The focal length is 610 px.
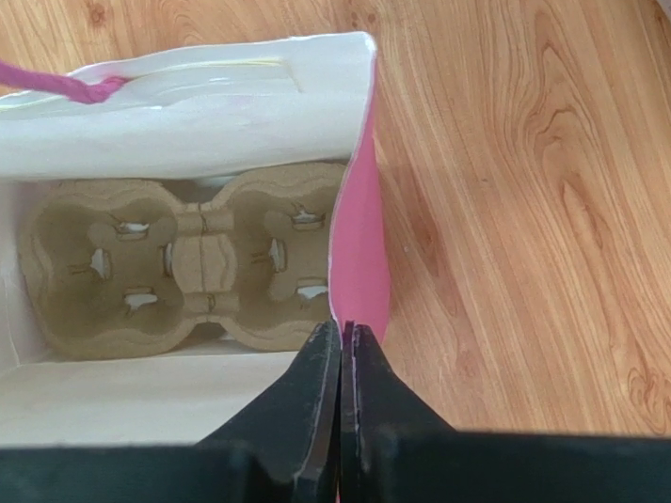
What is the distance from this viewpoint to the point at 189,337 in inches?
15.46

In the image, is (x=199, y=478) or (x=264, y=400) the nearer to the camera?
(x=199, y=478)

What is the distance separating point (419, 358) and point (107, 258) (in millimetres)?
210

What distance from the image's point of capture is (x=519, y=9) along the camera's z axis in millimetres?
374

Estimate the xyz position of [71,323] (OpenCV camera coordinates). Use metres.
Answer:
(-0.167, 0.046, 0.383)

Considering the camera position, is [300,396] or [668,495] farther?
[300,396]

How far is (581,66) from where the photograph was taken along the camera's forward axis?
0.373 meters

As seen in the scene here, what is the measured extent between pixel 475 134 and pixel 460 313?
0.113 m

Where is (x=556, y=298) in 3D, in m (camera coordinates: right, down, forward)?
(0.140, 0.030, 0.380)

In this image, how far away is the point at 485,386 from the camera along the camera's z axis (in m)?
0.387

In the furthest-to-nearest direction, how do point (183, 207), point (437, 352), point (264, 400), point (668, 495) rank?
point (437, 352), point (183, 207), point (264, 400), point (668, 495)

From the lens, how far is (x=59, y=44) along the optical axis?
399mm

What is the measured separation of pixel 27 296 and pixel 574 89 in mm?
364

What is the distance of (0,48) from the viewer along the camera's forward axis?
0.402 m

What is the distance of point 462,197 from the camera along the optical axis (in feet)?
1.255

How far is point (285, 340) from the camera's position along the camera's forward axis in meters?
0.374

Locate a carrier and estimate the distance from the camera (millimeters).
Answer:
(183, 261), 372 millimeters

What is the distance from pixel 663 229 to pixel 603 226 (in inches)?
1.43
